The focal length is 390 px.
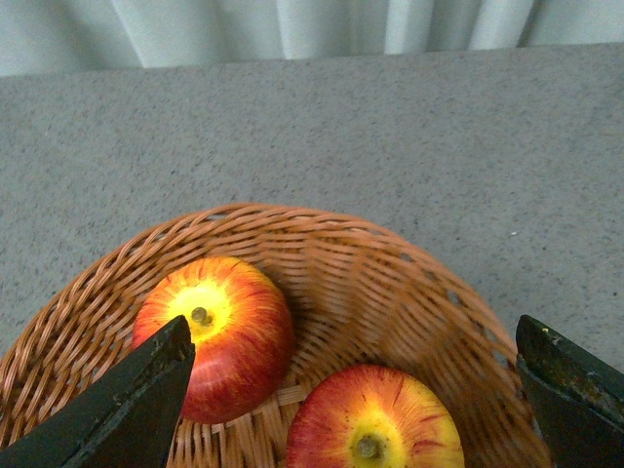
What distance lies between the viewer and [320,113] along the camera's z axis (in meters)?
0.33

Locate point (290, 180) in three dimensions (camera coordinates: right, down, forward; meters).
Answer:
(-0.016, -0.045, 0.295)

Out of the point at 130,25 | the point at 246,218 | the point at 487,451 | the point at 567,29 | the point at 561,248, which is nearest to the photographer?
the point at 487,451

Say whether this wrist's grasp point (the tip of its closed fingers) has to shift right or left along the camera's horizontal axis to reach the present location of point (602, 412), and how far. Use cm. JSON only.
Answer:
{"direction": "right", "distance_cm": 4.6}

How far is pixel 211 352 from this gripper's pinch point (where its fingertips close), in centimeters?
7.3

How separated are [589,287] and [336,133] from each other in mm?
208

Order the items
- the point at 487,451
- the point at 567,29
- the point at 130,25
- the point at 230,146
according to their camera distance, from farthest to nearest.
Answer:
the point at 567,29 > the point at 130,25 > the point at 230,146 > the point at 487,451

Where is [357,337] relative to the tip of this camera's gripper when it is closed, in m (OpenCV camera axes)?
(0.017, 0.034, 0.117)

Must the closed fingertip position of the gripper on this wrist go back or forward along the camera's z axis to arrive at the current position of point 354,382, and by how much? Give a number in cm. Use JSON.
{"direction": "forward", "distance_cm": 5.0}

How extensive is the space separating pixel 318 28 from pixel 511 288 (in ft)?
0.92

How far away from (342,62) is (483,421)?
32.6 centimetres

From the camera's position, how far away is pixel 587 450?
7.7cm

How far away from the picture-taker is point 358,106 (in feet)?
1.10

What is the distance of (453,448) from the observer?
0.14 meters

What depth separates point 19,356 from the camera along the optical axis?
0.557 ft

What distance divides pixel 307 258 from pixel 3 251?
0.23m

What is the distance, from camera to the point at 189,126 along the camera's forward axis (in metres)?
0.33

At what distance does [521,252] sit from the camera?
0.833 ft

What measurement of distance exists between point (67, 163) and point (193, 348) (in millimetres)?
288

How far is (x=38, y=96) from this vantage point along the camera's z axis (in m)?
0.37

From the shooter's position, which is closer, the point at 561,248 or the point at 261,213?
the point at 261,213

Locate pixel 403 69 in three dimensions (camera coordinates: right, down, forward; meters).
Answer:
(0.085, -0.159, 0.361)

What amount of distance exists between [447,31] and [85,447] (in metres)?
0.43

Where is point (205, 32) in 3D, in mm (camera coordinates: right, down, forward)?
(-102, -198, 368)

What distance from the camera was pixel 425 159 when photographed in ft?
0.98

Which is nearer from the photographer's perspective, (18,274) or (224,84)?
(18,274)

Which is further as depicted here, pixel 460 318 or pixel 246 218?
pixel 246 218
